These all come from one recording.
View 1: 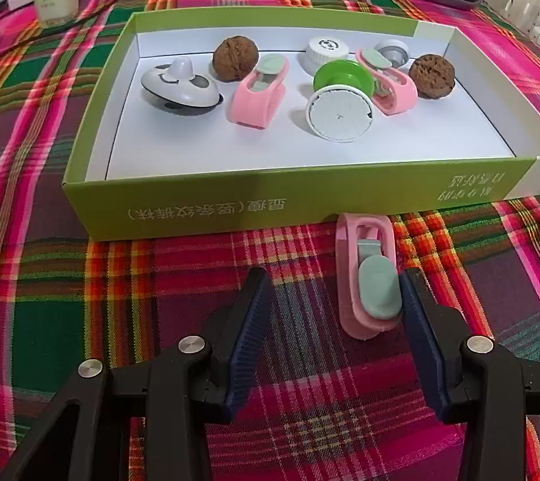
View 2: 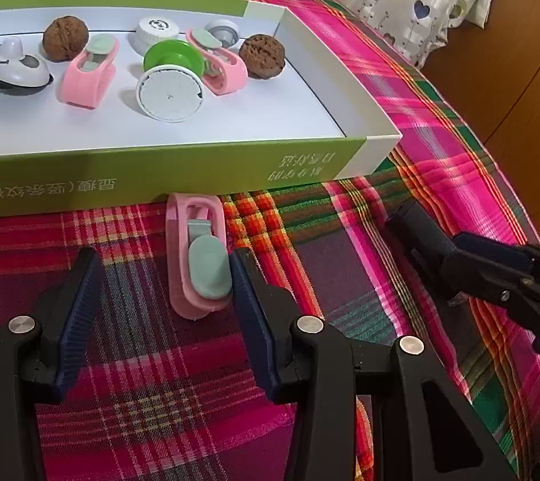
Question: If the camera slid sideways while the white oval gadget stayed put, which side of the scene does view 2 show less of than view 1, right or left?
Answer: left

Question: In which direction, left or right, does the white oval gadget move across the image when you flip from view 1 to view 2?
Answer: left

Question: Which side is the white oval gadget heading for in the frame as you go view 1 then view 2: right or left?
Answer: left

